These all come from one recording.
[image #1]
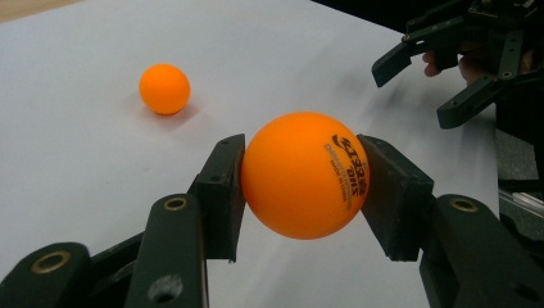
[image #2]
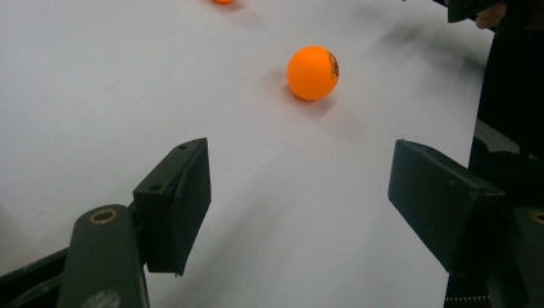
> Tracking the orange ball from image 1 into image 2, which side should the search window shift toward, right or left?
Right
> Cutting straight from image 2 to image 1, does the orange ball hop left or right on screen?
Left
